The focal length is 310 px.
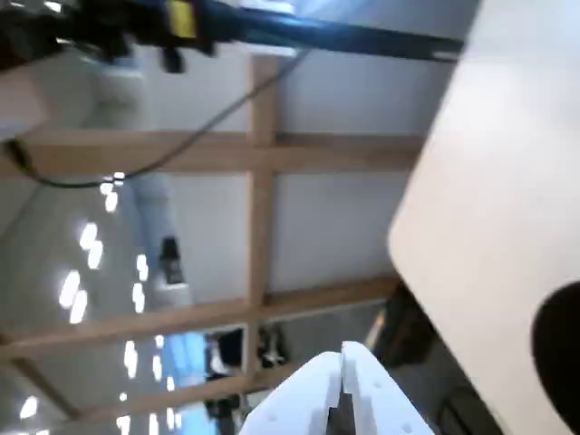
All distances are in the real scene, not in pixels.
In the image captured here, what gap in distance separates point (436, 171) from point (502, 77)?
0.361ft

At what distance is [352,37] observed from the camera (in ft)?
1.026

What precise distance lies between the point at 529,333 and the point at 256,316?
61.5cm

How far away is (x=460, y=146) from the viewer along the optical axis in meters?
0.341

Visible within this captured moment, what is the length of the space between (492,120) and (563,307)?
0.594 ft

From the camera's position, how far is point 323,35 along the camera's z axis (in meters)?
0.305

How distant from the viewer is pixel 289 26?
0.966 ft

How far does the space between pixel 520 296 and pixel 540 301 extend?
0.017 meters

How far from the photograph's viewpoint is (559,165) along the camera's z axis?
0.258 meters

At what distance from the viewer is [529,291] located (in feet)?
0.954

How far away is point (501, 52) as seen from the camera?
291mm

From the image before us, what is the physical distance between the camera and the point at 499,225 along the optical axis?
311mm

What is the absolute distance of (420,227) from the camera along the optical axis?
0.403m

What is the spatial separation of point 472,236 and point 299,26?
0.907 feet

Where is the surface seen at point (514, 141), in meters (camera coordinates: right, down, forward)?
(0.230, -0.089, 0.290)

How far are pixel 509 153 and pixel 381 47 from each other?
163mm

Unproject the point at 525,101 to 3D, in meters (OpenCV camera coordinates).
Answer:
(0.231, -0.122, 0.276)

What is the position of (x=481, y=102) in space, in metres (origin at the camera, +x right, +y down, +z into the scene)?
(0.217, -0.135, 0.314)
